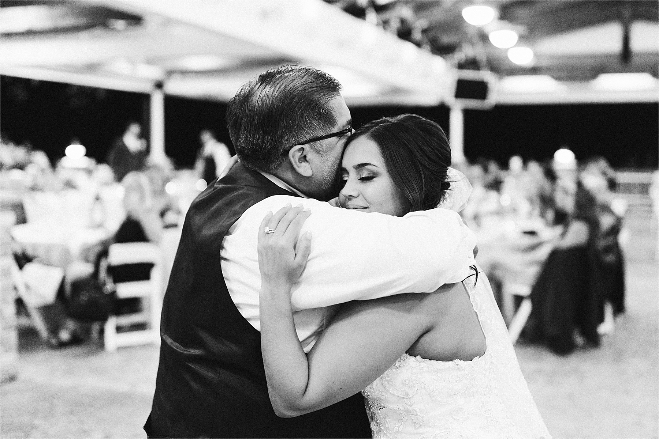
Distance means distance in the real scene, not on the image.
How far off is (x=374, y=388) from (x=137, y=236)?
14.1ft

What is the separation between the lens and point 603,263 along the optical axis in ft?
18.2

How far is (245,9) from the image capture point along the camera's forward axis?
7.54 meters

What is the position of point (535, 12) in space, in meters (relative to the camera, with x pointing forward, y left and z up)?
(12.66, -4.15, 4.18)

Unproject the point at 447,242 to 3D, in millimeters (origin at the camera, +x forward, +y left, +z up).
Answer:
(1080, -203, -40)

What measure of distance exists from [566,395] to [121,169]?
682 centimetres

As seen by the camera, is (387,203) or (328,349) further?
(387,203)

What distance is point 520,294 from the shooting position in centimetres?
539

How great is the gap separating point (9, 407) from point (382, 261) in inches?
135

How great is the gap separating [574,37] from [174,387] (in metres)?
15.8

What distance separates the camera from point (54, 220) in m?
6.01

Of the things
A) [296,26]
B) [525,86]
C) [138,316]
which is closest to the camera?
[138,316]

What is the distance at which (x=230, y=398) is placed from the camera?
1.16 meters

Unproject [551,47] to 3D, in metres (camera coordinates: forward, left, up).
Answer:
(15.46, -5.46, 4.23)

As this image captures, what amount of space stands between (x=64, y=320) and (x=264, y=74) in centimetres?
460

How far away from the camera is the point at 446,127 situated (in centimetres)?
1908

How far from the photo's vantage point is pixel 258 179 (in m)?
1.23

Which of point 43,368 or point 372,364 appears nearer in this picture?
point 372,364

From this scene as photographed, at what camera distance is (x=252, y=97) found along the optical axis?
48.4 inches

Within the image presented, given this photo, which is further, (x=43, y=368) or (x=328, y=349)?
(x=43, y=368)

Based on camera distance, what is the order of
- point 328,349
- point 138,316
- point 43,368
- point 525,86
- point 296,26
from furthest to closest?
point 525,86 > point 296,26 > point 138,316 > point 43,368 > point 328,349

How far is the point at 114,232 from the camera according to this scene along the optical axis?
5.57 meters

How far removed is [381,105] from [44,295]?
15.3 metres
